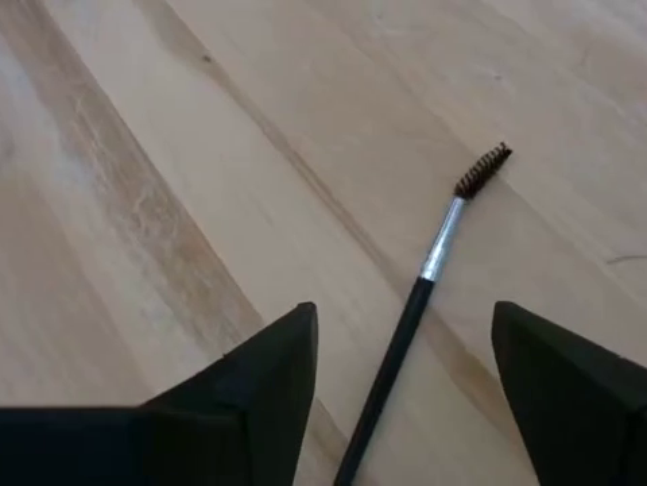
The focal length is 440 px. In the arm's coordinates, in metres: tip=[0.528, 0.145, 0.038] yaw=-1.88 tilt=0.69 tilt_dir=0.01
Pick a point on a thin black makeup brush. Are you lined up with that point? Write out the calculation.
Thin black makeup brush: at (488, 164)
Going straight down, the gripper lands at: (418, 331)
Gap right in the picture ≈ 0.026 m
Gap up in the picture ≈ 0.054 m
Picture right, in the arm's axes = (cos(yaw), sin(yaw)) = (cos(-1.88), sin(-1.88)) = (-0.304, -0.953)
Picture up, in the arm's axes = (-sin(yaw), cos(yaw)) = (0.953, -0.304)
Move = gap right × picture right + gap up × picture up = 0.026 × (-0.304, -0.953) + 0.054 × (0.953, -0.304) = (0.044, -0.041) m
Goal = tip + move = (0.528, 0.145) + (0.044, -0.041) = (0.572, 0.104) m
Length of the move = √(0.044² + (-0.041)²) = 0.060 m
Lined up (within 0.02 m)? 0.060 ≥ 0.02, so no
